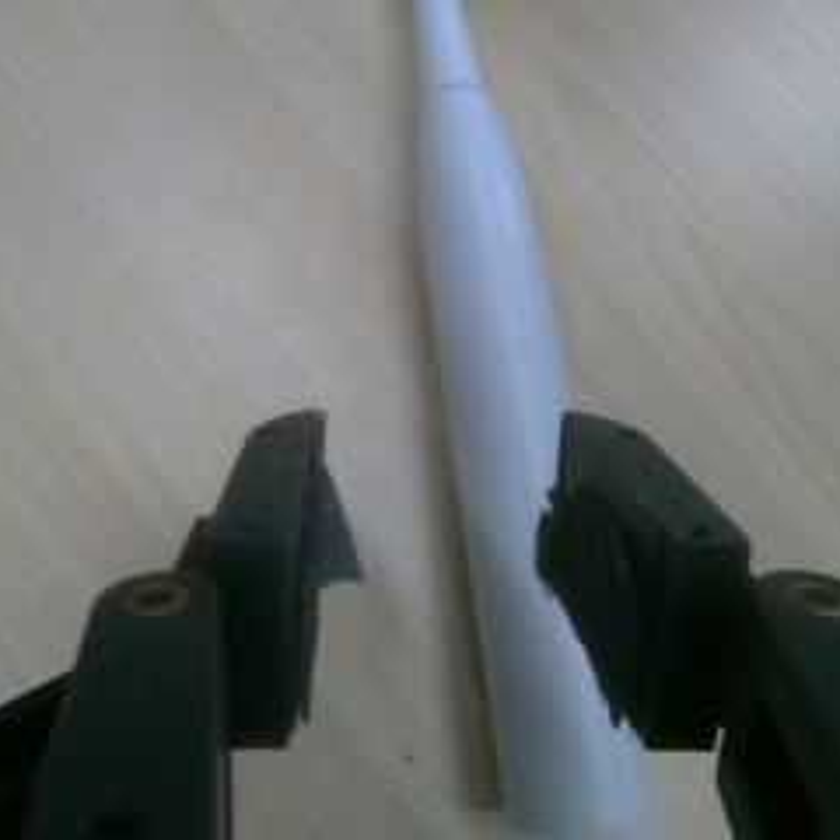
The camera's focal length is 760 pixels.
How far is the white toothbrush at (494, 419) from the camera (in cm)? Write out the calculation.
True size ≈ 2.5 cm
Edge pixels: (450, 426), (568, 408)
Apparent size = sqrt((568 - 450)^2 + (426 - 408)^2) = 119 px
Distance from the camera = focal length * true size / apparent size = 760 * 2.5 / 119 = 16.0 cm
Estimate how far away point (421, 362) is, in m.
0.171
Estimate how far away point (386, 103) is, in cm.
18.9
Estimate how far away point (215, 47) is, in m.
0.184
